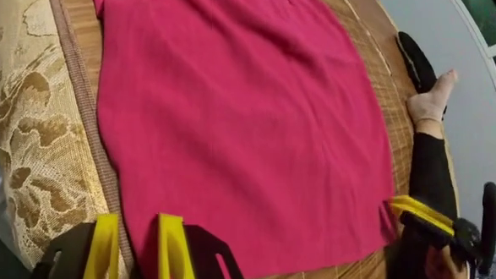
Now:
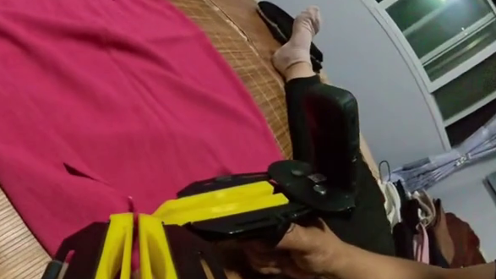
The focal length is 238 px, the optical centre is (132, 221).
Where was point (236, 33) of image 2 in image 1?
[383, 66]
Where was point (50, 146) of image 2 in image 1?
[243, 149]
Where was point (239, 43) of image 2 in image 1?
[385, 78]
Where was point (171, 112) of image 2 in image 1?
[334, 144]
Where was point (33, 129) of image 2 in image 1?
[232, 127]
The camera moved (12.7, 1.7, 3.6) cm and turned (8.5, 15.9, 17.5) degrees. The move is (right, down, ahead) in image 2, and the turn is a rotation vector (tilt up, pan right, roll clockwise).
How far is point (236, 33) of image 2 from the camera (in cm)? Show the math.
Same point in image 1: (383, 66)
Lens distortion: too large to triangulate
Depth by eye ≈ 60.6 cm
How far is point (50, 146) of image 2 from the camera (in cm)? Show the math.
Same point in image 1: (243, 149)
Lens distortion: too large to triangulate
Depth by eye ≈ 26.0 cm
